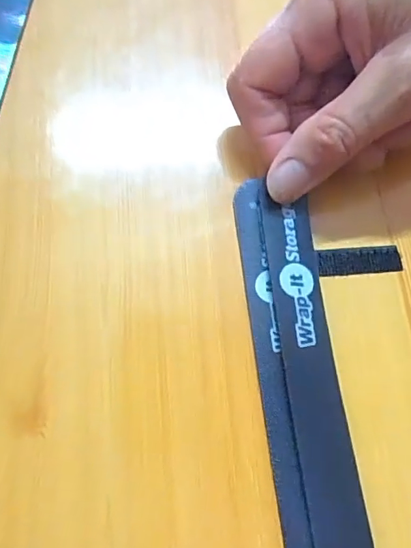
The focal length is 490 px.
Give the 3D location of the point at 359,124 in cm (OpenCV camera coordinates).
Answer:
(5.2, -5.1, 16.8)

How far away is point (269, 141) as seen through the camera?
186mm

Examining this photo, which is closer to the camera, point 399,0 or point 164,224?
point 399,0

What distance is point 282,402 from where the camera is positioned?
0.569 feet

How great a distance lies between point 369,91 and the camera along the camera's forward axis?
0.547 ft

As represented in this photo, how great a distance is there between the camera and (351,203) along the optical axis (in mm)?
206

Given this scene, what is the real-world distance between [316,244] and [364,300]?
2.8 cm

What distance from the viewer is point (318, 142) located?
17.2 cm

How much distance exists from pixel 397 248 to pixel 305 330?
55mm

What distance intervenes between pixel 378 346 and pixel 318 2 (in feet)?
0.404

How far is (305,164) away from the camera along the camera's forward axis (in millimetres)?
177

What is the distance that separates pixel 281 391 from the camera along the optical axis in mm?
174

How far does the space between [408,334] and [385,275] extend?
0.023 meters

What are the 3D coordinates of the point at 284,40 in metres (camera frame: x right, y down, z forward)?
(0.028, -0.083, 0.171)

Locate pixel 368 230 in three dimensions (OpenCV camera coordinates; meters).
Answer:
(0.065, -0.018, 0.199)

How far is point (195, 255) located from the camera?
192mm

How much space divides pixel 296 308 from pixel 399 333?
4.1 cm

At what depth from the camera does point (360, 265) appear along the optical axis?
0.634 ft

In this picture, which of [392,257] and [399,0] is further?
[392,257]

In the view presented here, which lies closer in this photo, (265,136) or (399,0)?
(399,0)

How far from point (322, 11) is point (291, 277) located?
9.3 centimetres
